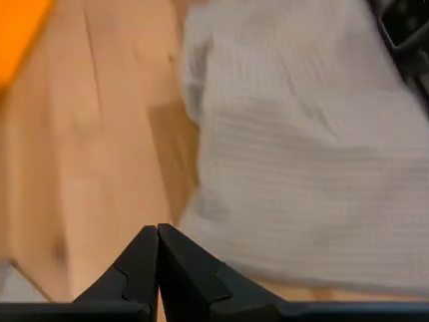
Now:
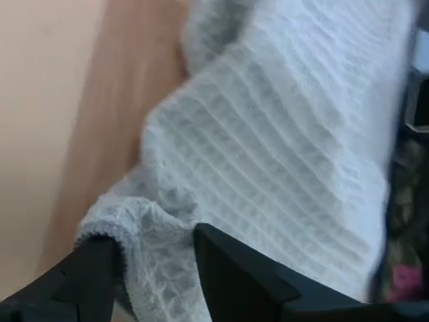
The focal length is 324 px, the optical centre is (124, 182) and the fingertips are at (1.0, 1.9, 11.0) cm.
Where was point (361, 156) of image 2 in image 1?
[361, 93]
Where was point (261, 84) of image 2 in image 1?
[231, 116]
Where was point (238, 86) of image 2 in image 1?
[222, 124]
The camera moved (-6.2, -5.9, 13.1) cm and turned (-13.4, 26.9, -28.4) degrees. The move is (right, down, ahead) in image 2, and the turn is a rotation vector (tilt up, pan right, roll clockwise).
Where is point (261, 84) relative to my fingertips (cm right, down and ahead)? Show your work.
Match in image 1: (231, 116)
Lens distortion: small
With the camera's turn undone = (231, 116) rotated by (13.4, -26.9, 28.4) degrees = (119, 64)
Disparity in x = 119 - 261 = -142 px
Pixels from centre = 119 - 124 = -5 px
Depth = (focal length · move right - pixels from centre · move ahead) / disparity = (324 · (-6.2) - (-5) · 13.1) / (-142) = (-2008.8 - (-65.5)) / (-142) = -1943.3 / (-142) = 13.7 cm
Right of the camera = (x - centre x) · depth / focal length = (261 - 124) · 13.7 / 324 = 5.8 cm
Down from the camera = (y - centre y) · depth / focal length = (84 - 182) · 13.7 / 324 = -4.1 cm
From the fingertips = (right, down, depth) - fingertips = (5.8, -4.1, 13.7) - (1.0, 1.9, 11.0) = (4.8, -6.0, 2.7) cm
Between the fingers? no
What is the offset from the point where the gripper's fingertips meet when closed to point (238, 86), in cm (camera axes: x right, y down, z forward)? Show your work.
Match in image 1: (222, 124)
Lens distortion: small
With the camera's turn undone = (222, 124) rotated by (13.4, -26.9, 28.4) degrees = (108, 66)
Disparity in x = 108 - 238 = -130 px
Pixels from centre = 108 - 124 = -16 px
Depth = (focal length · move right - pixels from centre · move ahead) / disparity = (324 · (-6.2) - (-16) · 13.1) / (-130) = (-2008.8 - (-209.6)) / (-130) = -1799.2 / (-130) = 13.8 cm
Right of the camera = (x - centre x) · depth / focal length = (238 - 124) · 13.8 / 324 = 4.9 cm
Down from the camera = (y - centre y) · depth / focal length = (86 - 182) · 13.8 / 324 = -4.1 cm
From the fingertips = (right, down, depth) - fingertips = (4.9, -4.1, 13.8) - (1.0, 1.9, 11.0) = (3.9, -6.0, 2.8) cm
Between the fingers? no
